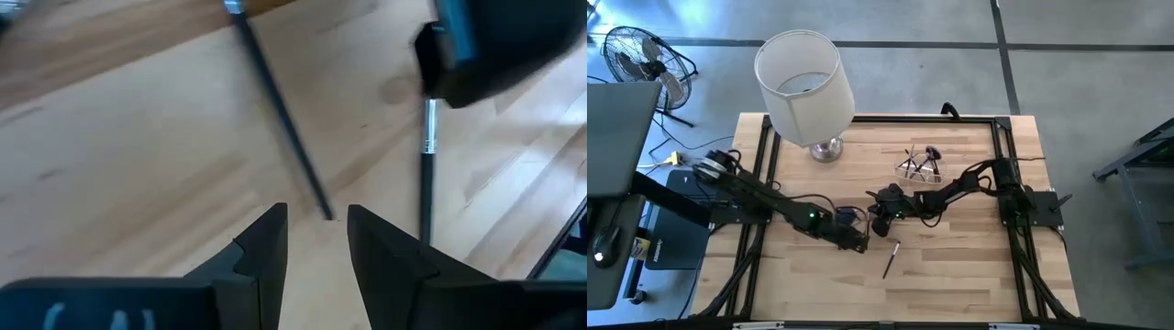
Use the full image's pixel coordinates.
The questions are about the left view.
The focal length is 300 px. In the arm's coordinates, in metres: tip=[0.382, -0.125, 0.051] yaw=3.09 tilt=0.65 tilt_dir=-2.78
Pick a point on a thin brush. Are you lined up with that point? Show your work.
Thin brush: pixel (280, 114)
Going straight down, the gripper lands at: (266, 199)
Offset right in the picture ≈ 0.007 m
Offset up in the picture ≈ 0.041 m
Picture right, in the arm's axes = (cos(yaw), sin(yaw)) = (cos(3.09), sin(3.09)) = (-0.999, 0.052)
Picture up, in the arm's axes = (-sin(yaw), cos(yaw)) = (-0.052, -0.999)
Move = offset right · picture right + offset up · picture up = 0.007 · (-0.999, 0.052) + 0.041 · (-0.052, -0.999) = (-0.009, -0.041) m
New position = tip + move = (0.382, -0.125) + (-0.009, -0.041) = (0.373, -0.166) m
Length of the move = √((-0.009)² + (-0.041)²) = 0.042 m
Lined up (within 0.02 m)? 0.042 ≥ 0.02, so no
